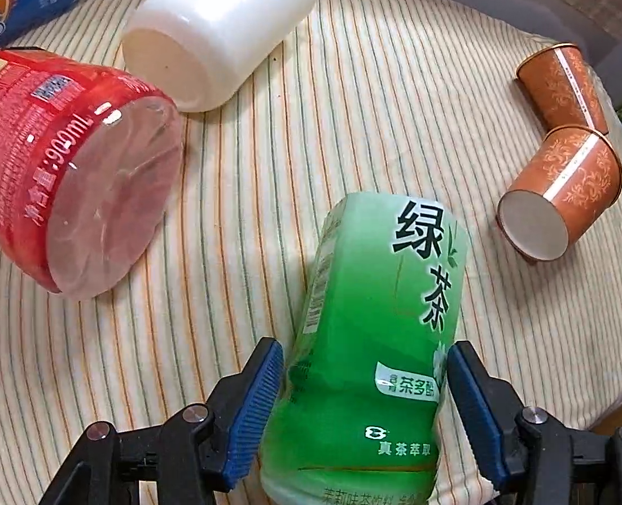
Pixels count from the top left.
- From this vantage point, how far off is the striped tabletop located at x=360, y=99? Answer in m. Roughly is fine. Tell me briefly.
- Roughly 0.20 m.
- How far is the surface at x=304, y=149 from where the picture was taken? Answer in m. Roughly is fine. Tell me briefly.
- The depth is 0.18 m.
